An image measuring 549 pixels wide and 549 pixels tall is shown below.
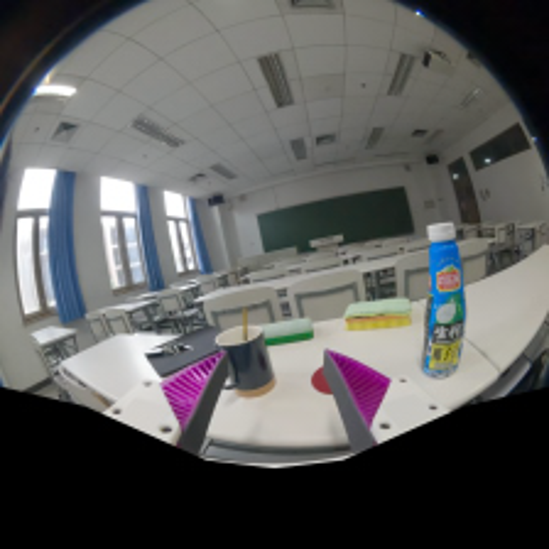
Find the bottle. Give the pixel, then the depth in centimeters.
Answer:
[444, 300], 19.3 centimeters

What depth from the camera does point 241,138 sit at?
293.4 cm

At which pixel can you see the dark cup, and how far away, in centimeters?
(248, 363), 28.1 centimeters

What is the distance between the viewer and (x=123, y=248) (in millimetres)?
3215

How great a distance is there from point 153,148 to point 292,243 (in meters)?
4.089

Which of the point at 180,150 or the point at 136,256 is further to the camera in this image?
the point at 136,256

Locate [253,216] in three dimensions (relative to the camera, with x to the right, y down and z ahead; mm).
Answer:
(-594, -1608, 5923)

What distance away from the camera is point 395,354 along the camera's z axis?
0.304 metres

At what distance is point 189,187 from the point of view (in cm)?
451.1

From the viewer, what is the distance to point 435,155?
4129 millimetres

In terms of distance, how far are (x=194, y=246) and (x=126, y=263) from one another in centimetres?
232.8

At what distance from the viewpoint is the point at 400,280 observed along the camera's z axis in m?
1.090

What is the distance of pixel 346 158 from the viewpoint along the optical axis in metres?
4.602

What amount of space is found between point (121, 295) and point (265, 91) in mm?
3776

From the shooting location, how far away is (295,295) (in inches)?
46.11

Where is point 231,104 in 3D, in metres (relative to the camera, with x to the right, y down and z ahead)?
(-0.524, -2.063, 1.951)

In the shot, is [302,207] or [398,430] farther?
[302,207]

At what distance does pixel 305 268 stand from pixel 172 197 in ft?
14.129

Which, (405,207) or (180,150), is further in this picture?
(405,207)
